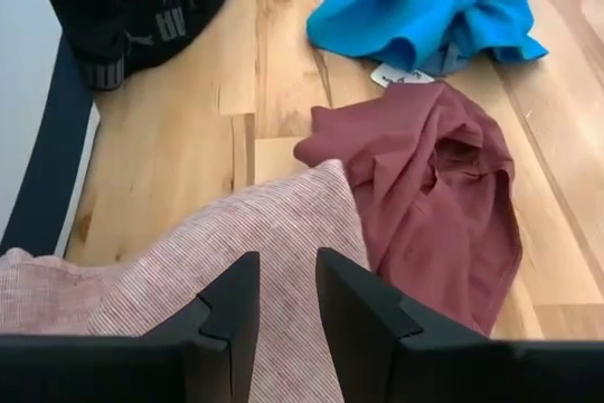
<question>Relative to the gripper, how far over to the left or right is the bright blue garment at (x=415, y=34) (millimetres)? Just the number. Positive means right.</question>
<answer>+117</answer>
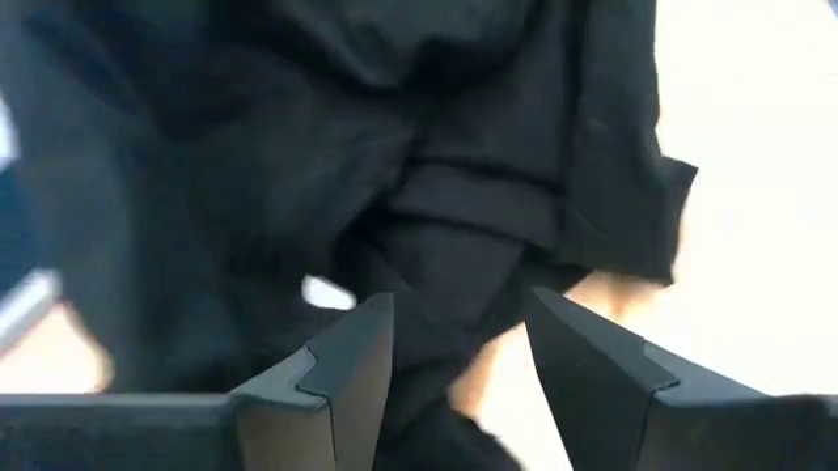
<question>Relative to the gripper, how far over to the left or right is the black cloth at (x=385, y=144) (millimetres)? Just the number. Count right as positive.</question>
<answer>-26</answer>
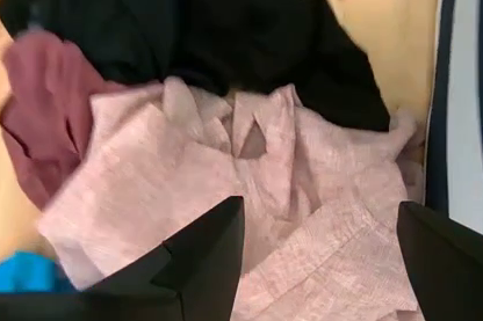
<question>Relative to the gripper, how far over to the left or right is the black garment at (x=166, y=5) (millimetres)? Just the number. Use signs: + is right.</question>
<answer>-107</answer>
